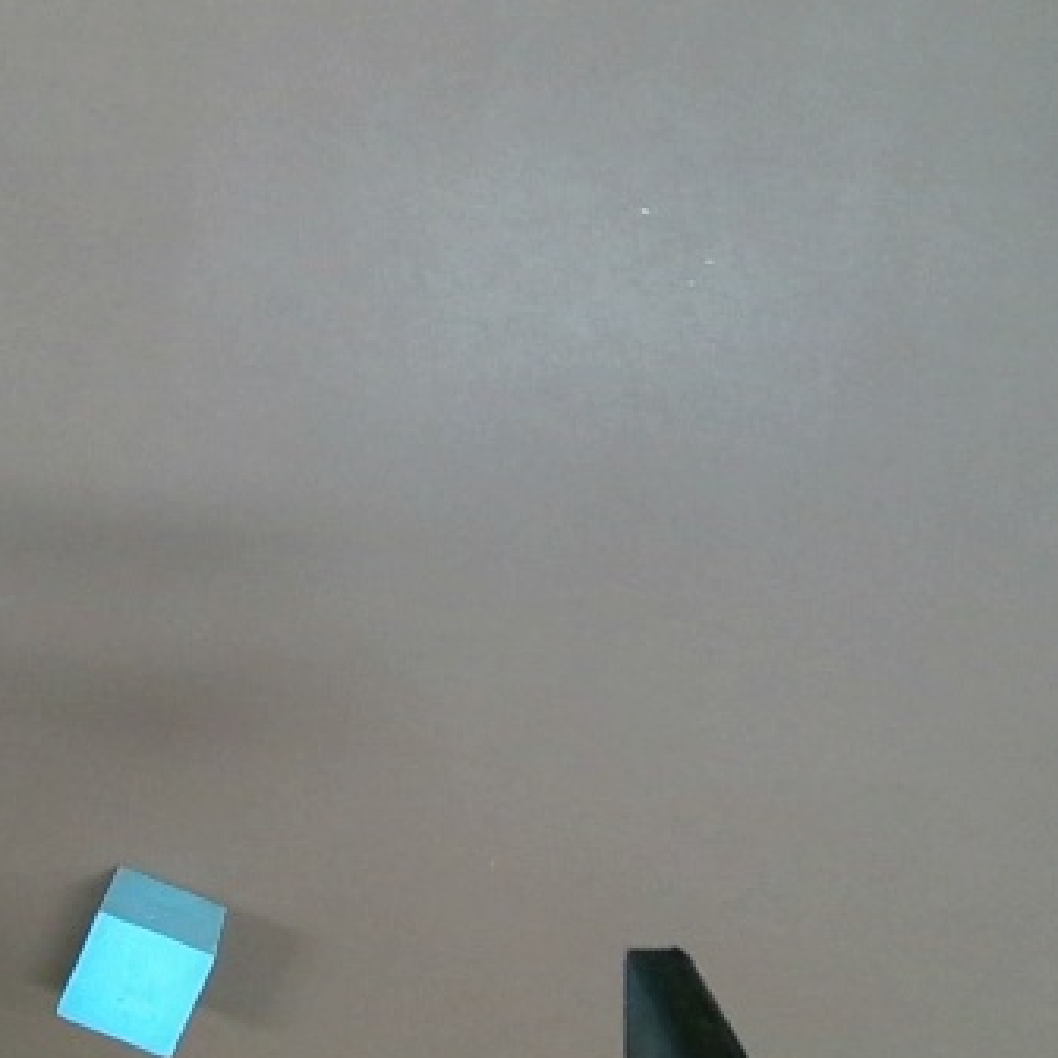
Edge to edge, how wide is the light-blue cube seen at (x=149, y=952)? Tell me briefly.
Probably around 6.0 cm.
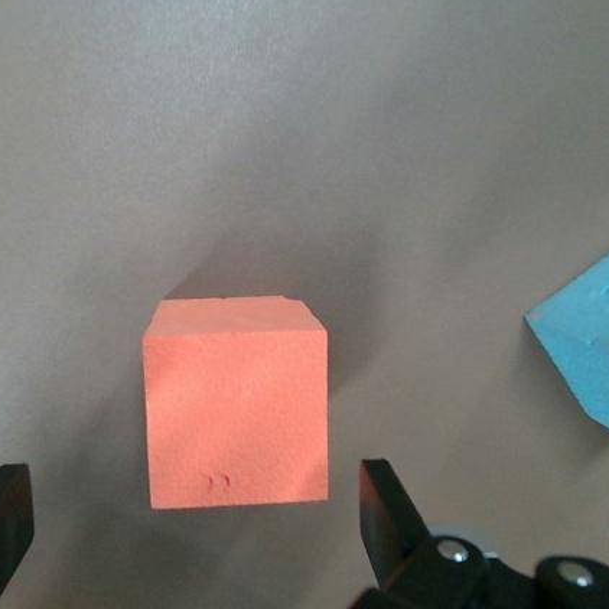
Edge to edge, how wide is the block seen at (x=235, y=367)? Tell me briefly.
Probably around 5.9 cm.
